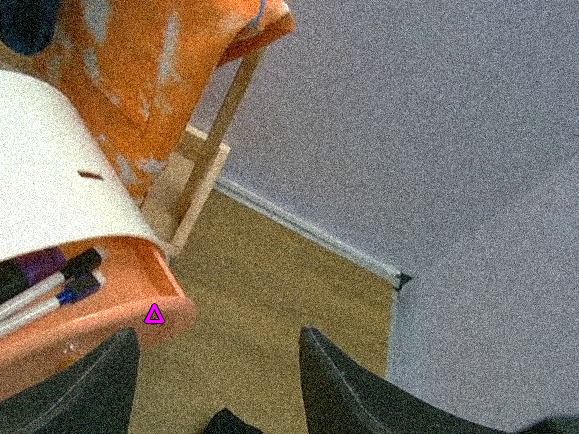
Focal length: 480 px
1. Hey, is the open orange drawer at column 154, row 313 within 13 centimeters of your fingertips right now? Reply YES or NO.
NO
